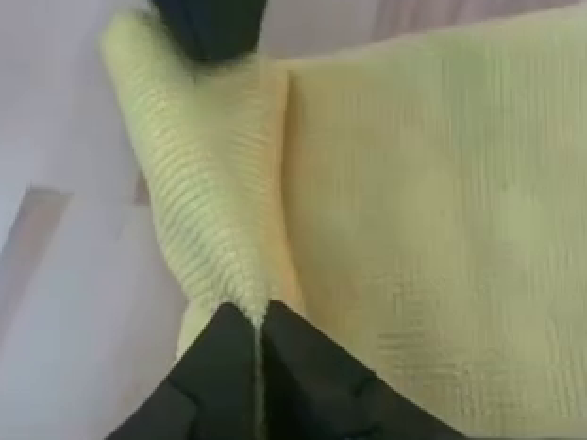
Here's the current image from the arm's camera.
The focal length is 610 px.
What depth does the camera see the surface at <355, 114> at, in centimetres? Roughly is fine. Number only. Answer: 15
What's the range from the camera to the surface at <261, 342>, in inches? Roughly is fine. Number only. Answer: 4
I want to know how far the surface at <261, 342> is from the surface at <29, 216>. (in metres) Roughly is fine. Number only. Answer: 0.10
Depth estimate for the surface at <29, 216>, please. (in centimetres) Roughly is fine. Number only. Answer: 16
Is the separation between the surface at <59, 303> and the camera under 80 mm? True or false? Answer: false
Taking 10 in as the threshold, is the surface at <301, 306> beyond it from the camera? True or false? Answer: false
